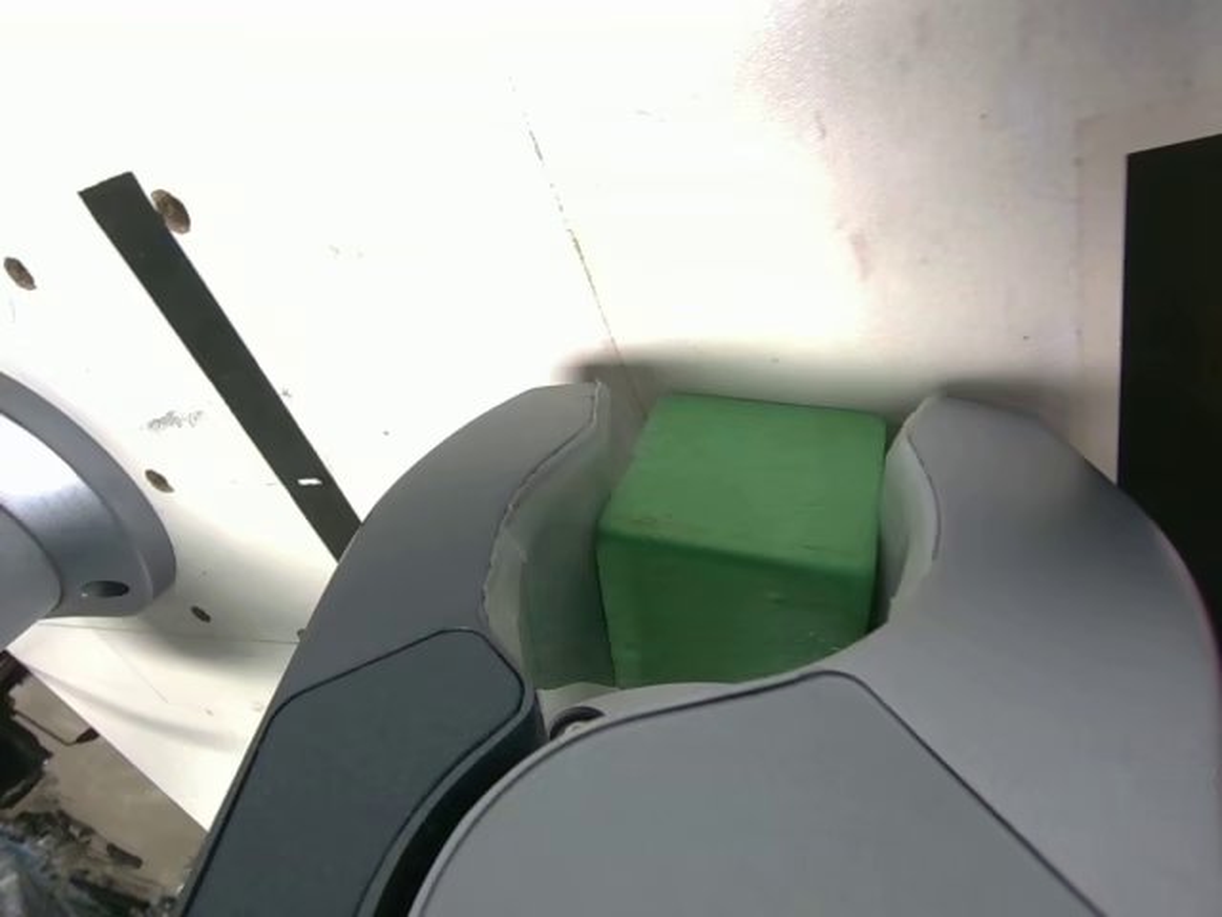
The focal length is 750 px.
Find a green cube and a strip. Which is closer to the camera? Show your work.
Green cube: at (739, 516), depth ≈ 10.9 cm
Strip: at (117, 201), depth ≈ 16.0 cm
Comparison: 10.9 < 16.0
Answer: green cube
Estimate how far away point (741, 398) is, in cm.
13.6
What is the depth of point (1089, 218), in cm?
10.0
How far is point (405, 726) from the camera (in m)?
0.068
